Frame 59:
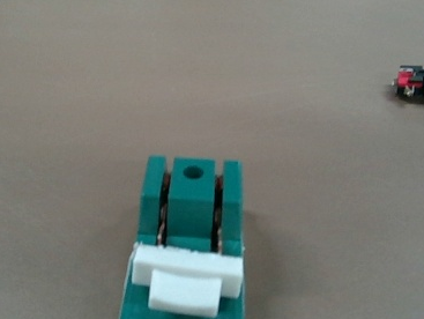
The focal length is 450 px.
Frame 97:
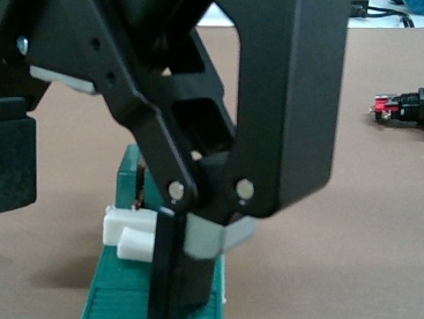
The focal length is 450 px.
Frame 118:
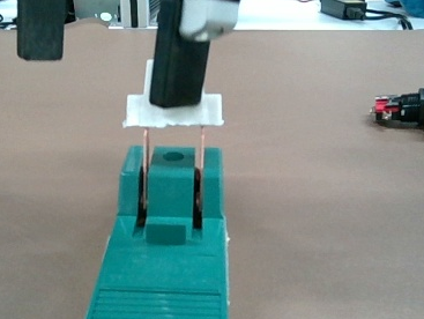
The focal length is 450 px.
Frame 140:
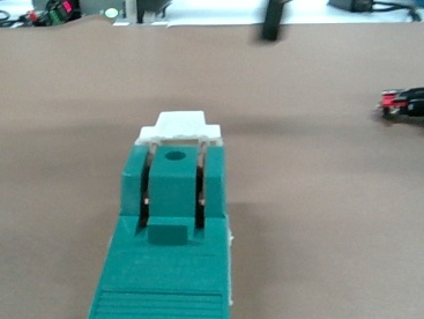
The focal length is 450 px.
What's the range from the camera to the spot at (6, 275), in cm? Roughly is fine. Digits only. 19
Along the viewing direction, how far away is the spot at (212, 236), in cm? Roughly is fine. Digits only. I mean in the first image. 18
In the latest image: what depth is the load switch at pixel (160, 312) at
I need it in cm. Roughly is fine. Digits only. 13
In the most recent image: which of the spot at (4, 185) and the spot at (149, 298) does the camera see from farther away spot at (4, 185)
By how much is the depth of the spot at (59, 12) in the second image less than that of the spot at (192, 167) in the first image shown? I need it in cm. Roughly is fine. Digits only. 6
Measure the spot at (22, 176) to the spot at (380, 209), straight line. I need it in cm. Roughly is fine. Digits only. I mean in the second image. 19
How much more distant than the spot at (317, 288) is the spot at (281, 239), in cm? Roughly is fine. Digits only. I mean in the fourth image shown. 3
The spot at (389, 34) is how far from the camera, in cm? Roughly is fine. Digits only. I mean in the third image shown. 70
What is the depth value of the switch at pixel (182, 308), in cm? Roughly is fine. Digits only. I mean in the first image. 14
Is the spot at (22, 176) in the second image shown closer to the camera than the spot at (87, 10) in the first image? Yes.
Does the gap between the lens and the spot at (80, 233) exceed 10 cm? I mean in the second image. Yes.
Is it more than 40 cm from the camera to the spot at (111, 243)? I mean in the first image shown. No.
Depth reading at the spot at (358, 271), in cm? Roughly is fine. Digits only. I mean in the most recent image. 20
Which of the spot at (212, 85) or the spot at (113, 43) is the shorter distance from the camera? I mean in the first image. spot at (212, 85)
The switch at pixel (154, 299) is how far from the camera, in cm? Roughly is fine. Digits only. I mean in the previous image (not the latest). 14
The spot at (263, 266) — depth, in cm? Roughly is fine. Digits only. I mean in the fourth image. 20
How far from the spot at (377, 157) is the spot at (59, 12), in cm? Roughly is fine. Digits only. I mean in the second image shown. 24
